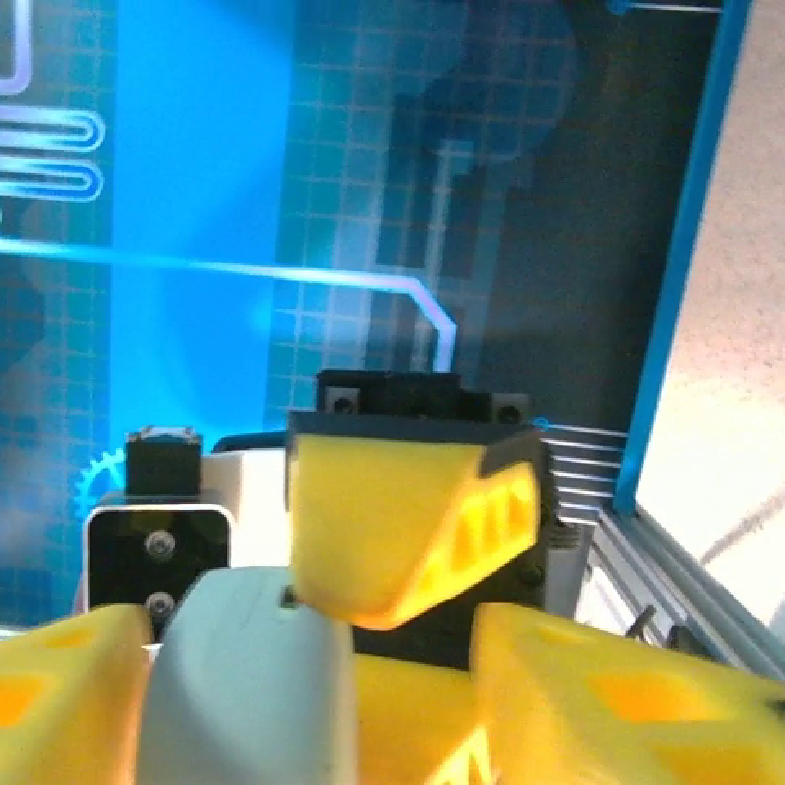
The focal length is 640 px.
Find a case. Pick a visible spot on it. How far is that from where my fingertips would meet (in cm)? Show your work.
Where the fingertips would meet: pixel (311, 636), depth ≈ 9.3 cm
Case: pixel (249, 687), depth ≈ 8.0 cm
Ahead = object depth − fingertip depth = 8.0 − 9.3 = -1.3 cm
Right of the fingertips ≈ -0.8 cm
Down from the fingertips ≈ 0.2 cm
Straight-line distance = √(ahead² + right² + down²) = √((-1.3)² + (-0.8)² + 0.2²) = 1.5 cm
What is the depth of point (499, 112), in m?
0.65
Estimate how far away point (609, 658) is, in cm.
7.2
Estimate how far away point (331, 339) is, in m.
0.73
